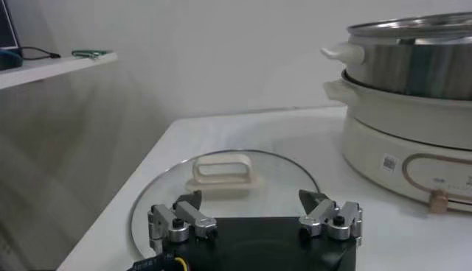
max dimension of the cream handle at column 346, row 51 ... 5.7 cm
measured depth of the cream handle at column 346, row 51 ... 33.5 cm
